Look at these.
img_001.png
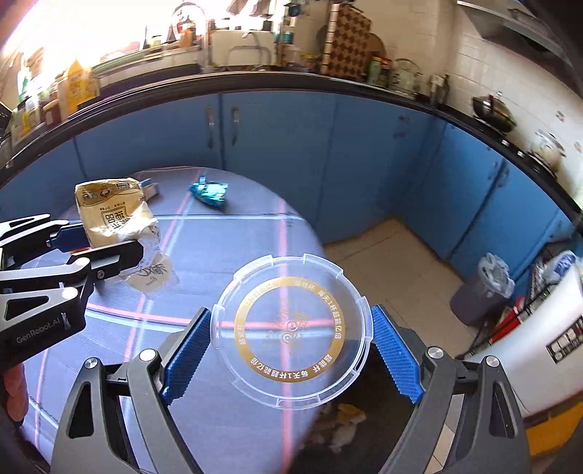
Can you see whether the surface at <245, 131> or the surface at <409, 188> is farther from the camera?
the surface at <409, 188>
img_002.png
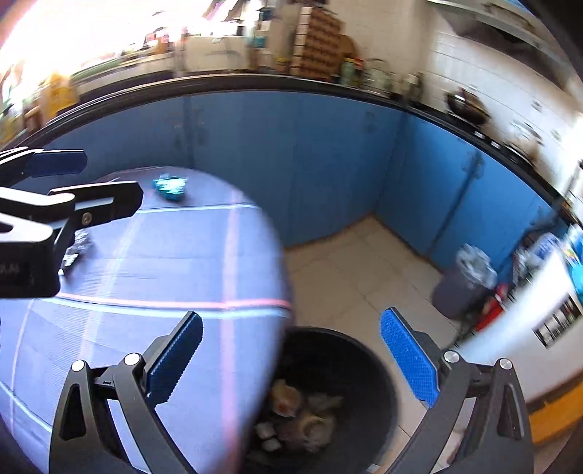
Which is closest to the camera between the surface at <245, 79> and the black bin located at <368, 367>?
the black bin located at <368, 367>
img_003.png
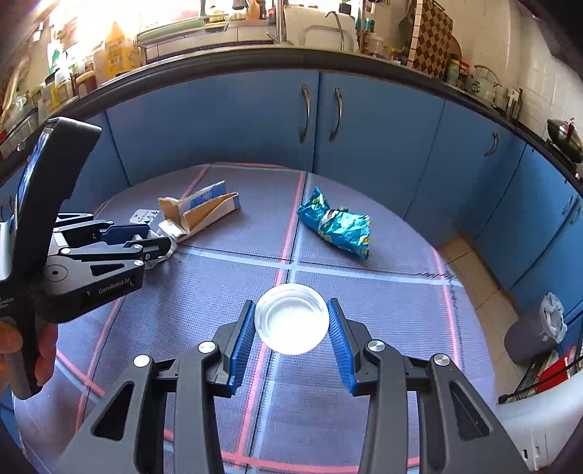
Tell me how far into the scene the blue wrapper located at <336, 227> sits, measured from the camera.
20 cm
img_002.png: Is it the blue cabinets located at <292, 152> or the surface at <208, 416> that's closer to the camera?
the surface at <208, 416>
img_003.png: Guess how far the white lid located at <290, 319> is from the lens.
12 cm
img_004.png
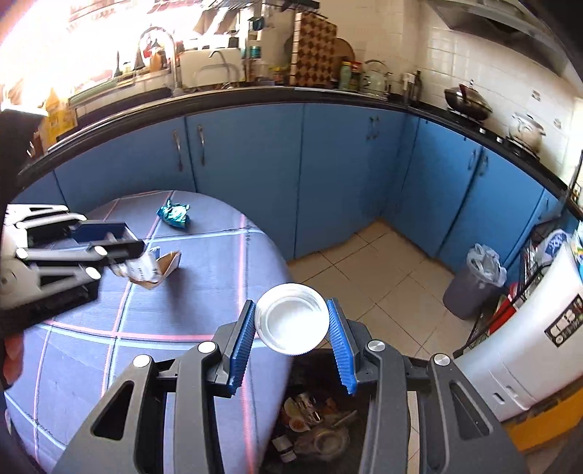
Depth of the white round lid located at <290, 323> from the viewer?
12 cm
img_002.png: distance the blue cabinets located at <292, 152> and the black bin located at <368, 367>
70 cm
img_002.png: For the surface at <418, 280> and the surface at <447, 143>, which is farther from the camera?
the surface at <418, 280>
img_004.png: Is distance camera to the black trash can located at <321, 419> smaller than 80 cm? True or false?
true
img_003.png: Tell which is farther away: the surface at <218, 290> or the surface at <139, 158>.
the surface at <139, 158>
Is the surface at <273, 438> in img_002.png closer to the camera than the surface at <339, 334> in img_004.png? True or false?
false
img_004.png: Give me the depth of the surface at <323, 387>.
39 cm
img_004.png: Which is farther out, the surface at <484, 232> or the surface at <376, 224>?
the surface at <376, 224>
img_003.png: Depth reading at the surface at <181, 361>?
7 cm
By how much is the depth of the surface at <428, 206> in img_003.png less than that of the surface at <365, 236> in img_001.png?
53 cm
